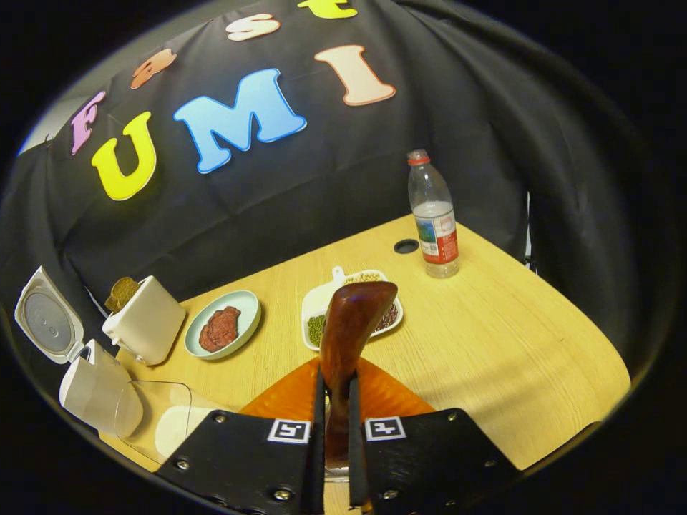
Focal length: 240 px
Question: Which one is deeper in the image, the plate at (225, 332) or the spoon at (347, 336)? Answer in a sentence.
Answer: Looking at the spoon at (347, 336) and the plate at (225, 332), the one further back is the plate.

Question: what's the real distance the plate at (225, 332) to the spoon at (347, 336)
I need it in metres. Answer in a sentence.
Answer: The distance separating the plate at (225, 332) and the spoon at (347, 336) is roughly 0.395 meters.

Question: What's farther from the viewpoint: pixel (489, 366) or pixel (385, 144)? Answer in a sentence.
Answer: Given pixel (489, 366) and pixel (385, 144), the farther one from the lens is pixel (385, 144).

